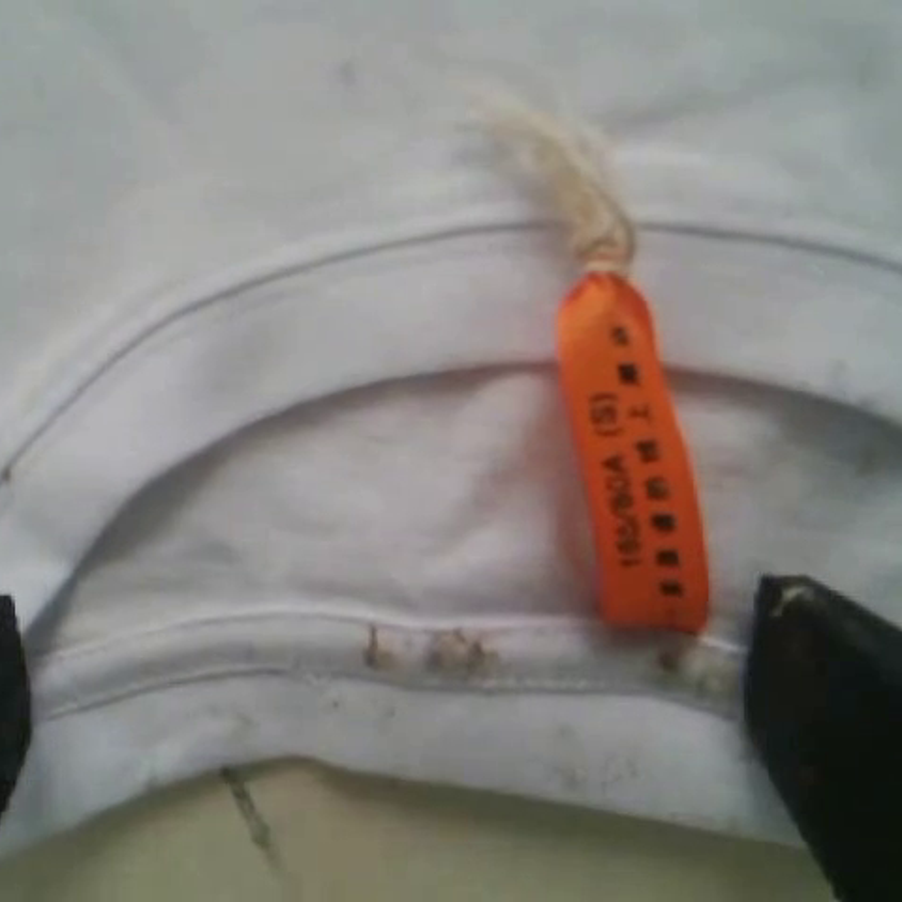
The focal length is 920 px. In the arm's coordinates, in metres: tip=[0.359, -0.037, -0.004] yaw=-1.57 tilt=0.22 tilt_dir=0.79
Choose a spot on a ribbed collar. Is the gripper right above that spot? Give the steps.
Ribbed collar: pixel (341, 658)
Going straight down, the gripper lands at: (400, 615)
Offset right in the image ~ -0.009 m
Offset up in the image ~ -0.008 m
Image right, in the arm's axes = (cos(yaw), sin(yaw)) = (cos(-1.57), sin(-1.57)) = (0.001, -1.000)
Image up, in the arm's axes = (-sin(yaw), cos(yaw)) = (1.000, 0.001)
Move = offset right * image right + offset up * image up = -0.009 * (0.001, -1.000) + (-0.008) * (1.000, 0.001) = (-0.008, 0.009) m
Target = tip + move = (0.359, -0.037) + (-0.008, 0.009) = (0.351, -0.028) m
Distance to move = sqrt((-0.008)**2 + 0.009**2) = 0.012 m
Lined up (within 0.02 m)? 0.012 < 0.02, so yes
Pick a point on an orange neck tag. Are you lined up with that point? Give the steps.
Orange neck tag: pixel (632, 451)
Going straight down, the gripper lands at: (400, 615)
Offset right in the image ~ 0.029 m
Offset up in the image ~ 0.028 m
Image right, in the arm's axes = (cos(yaw), sin(yaw)) = (cos(-1.57), sin(-1.57)) = (0.001, -1.000)
Image up, in the arm's axes = (-sin(yaw), cos(yaw)) = (1.000, 0.001)
Move = offset right * image right + offset up * image up = 0.029 * (0.001, -1.000) + 0.028 * (1.000, 0.001) = (0.028, -0.029) m
Target = tip + move = (0.359, -0.037) + (0.028, -0.029) = (0.387, -0.066) m
Distance to move = sqrt(0.028**2 + (-0.029)**2) = 0.040 m
Lined up (within 0.02 m)? 0.040 >= 0.02, so no
